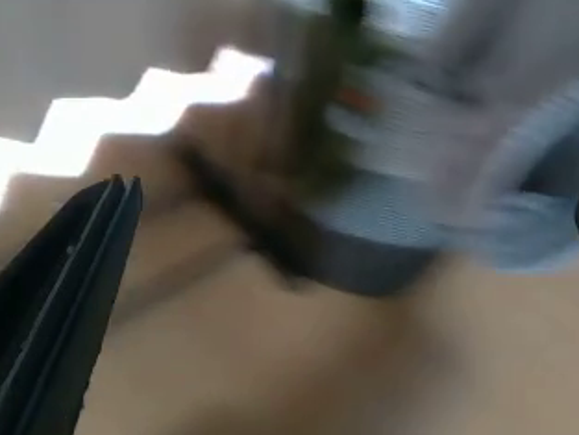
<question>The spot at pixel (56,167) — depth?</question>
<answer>about 1.095m</answer>
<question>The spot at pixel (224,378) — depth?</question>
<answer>about 0.923m</answer>
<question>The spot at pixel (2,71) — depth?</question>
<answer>about 0.928m</answer>
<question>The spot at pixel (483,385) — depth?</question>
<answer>about 0.999m</answer>
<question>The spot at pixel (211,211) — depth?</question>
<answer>about 1.107m</answer>
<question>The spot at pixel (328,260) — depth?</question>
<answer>about 1.029m</answer>
